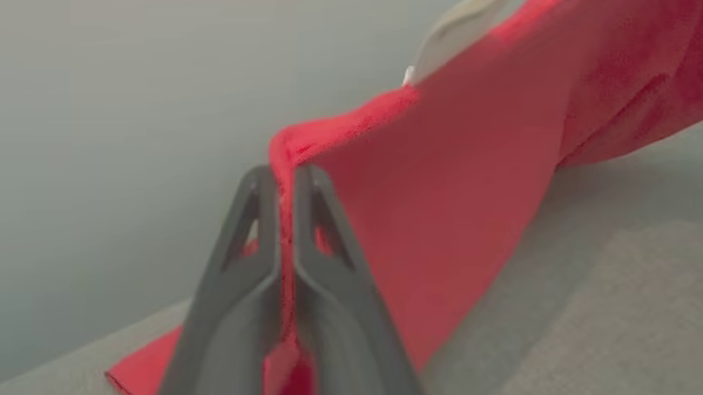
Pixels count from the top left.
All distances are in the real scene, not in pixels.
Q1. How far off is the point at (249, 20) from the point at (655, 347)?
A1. ~390 mm

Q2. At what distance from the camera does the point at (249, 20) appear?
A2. Depth: 512 mm.

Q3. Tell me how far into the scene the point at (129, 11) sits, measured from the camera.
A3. The point at (129, 11) sits about 442 mm away.

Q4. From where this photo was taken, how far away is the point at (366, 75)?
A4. I'd say 635 mm.

